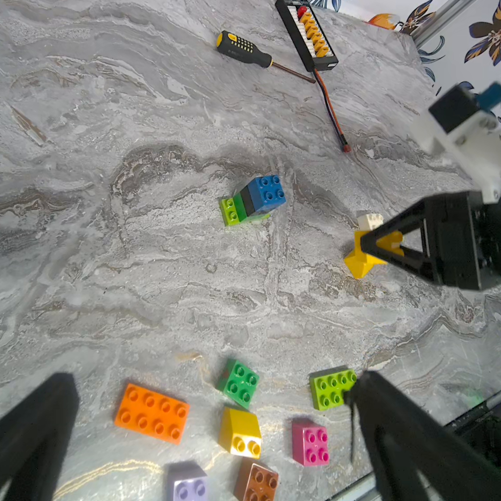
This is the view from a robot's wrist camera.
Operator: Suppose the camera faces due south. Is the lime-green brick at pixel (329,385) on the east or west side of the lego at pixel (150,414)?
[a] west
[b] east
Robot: a
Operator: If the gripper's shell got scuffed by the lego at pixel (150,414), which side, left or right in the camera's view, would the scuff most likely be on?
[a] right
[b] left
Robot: b
